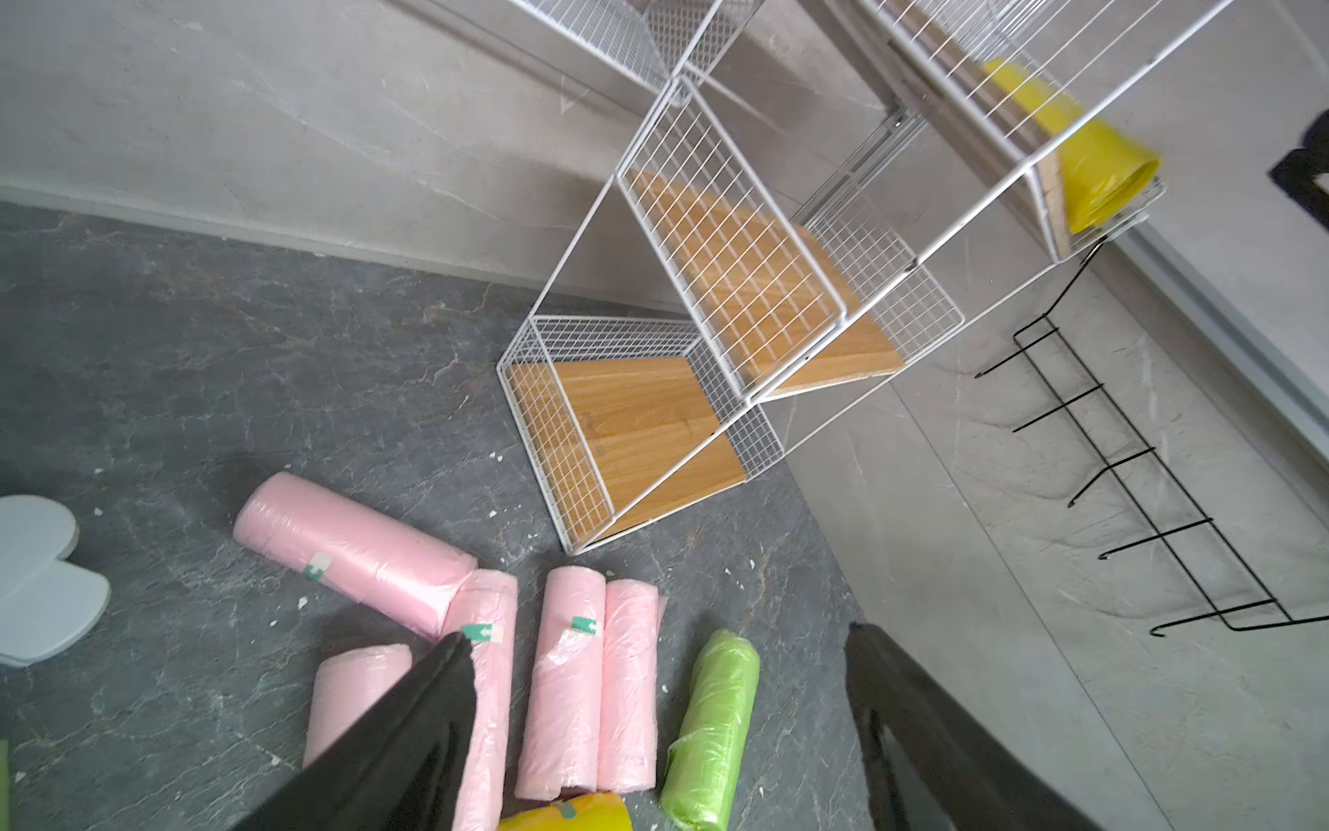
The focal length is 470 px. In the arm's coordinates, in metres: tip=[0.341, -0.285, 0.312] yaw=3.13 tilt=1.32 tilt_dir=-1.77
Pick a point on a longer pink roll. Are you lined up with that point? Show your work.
Longer pink roll: at (630, 737)
Spot straight below the gripper: (360, 812)
Offset right in the picture ~ 0.152 m
Offset up in the picture ~ 0.043 m
Picture right, in the arm's axes = (cos(yaw), sin(yaw)) = (cos(3.13), sin(3.13)) = (-1.000, 0.012)
Picture up, in the arm's axes = (-sin(yaw), cos(yaw)) = (-0.012, -1.000)
Move = offset right * picture right + offset up * picture up = 0.152 * (-1.000, 0.012) + 0.043 * (-0.012, -1.000) = (-0.153, -0.041) m
New position = tip + move = (0.341, -0.285) + (-0.153, -0.041) = (0.188, -0.326) m
Length of the move = sqrt((-0.153)**2 + (-0.041)**2) = 0.158 m
Lined up (within 0.02 m)? 0.158 >= 0.02, so no
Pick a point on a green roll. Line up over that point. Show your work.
Green roll: at (713, 737)
Spot straight below the gripper: (360, 812)
Offset right in the picture ~ 0.226 m
Offset up in the picture ~ 0.051 m
Picture right, in the arm's axes = (cos(yaw), sin(yaw)) = (cos(3.13), sin(3.13)) = (-1.000, 0.012)
Picture up, in the arm's axes = (-sin(yaw), cos(yaw)) = (-0.012, -1.000)
Move = offset right * picture right + offset up * picture up = 0.226 * (-1.000, 0.012) + 0.051 * (-0.012, -1.000) = (-0.227, -0.048) m
New position = tip + move = (0.341, -0.285) + (-0.227, -0.048) = (0.114, -0.333) m
Length of the move = sqrt((-0.227)**2 + (-0.048)**2) = 0.232 m
Lined up to begin with (within 0.02 m)? 0.232 >= 0.02, so no
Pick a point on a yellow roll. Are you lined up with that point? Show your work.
Yellow roll: at (1109, 165)
Spot straight below the gripper: (360, 812)
Offset right in the picture ~ 0.228 m
Offset up in the picture ~ 0.266 m
Picture right, in the arm's axes = (cos(yaw), sin(yaw)) = (cos(3.13), sin(3.13)) = (-1.000, 0.012)
Picture up, in the arm's axes = (-sin(yaw), cos(yaw)) = (-0.012, -1.000)
Move = offset right * picture right + offset up * picture up = 0.228 * (-1.000, 0.012) + 0.266 * (-0.012, -1.000) = (-0.231, -0.263) m
New position = tip + move = (0.341, -0.285) + (-0.231, -0.263) = (0.110, -0.548) m
Length of the move = sqrt((-0.231)**2 + (-0.263)**2) = 0.350 m
Lined up (within 0.02 m)? 0.350 >= 0.02, so no
